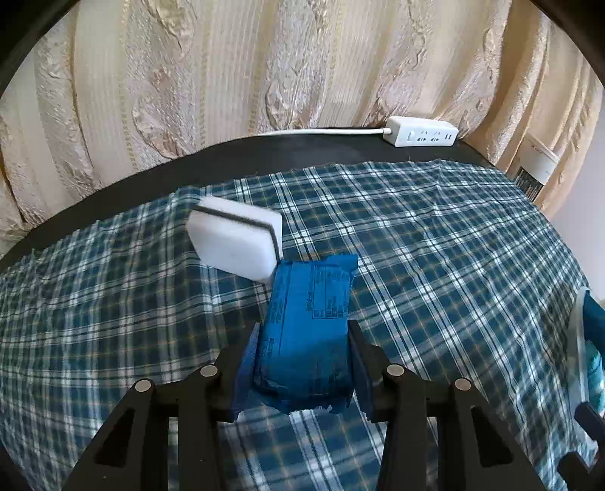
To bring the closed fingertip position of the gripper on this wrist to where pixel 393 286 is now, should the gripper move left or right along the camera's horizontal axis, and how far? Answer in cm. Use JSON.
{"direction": "right", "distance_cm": 6.6}

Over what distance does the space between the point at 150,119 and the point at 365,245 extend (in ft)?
0.944

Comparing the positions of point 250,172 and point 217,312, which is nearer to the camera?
point 217,312

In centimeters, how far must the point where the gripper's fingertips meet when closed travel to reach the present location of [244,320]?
4.0

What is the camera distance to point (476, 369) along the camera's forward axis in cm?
12.3

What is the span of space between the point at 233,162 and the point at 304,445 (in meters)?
0.281

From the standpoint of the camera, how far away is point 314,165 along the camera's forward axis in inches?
9.97

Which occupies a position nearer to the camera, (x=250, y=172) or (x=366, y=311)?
(x=366, y=311)

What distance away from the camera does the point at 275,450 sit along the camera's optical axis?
9.7cm

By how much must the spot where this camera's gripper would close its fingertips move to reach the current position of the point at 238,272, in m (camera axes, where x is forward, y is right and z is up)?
(0.026, -0.045, 0.030)

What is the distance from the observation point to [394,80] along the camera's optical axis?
9.85 inches

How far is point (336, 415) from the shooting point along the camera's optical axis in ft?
0.368

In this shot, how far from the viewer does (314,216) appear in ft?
0.661

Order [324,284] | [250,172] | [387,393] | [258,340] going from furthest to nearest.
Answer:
1. [250,172]
2. [324,284]
3. [258,340]
4. [387,393]

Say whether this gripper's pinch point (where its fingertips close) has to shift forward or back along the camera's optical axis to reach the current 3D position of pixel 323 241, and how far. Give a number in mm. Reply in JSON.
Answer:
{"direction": "forward", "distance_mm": 55}

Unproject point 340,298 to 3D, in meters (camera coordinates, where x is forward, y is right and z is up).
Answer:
(0.125, 0.019, -0.018)

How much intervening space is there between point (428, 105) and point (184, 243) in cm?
43.5

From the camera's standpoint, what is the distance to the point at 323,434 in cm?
10.4

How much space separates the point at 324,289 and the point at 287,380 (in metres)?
0.054

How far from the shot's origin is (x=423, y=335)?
14.1 centimetres

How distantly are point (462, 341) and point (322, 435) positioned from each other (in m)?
0.118

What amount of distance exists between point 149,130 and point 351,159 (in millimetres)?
262

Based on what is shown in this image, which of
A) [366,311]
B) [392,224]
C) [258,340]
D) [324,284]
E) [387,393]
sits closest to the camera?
[387,393]

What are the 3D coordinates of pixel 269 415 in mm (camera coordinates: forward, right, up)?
(110, -19, -84)

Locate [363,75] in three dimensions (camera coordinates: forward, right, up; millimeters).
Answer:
(238, 83, 266)

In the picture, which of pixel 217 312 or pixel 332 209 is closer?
pixel 217 312

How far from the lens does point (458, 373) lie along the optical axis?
0.403 ft
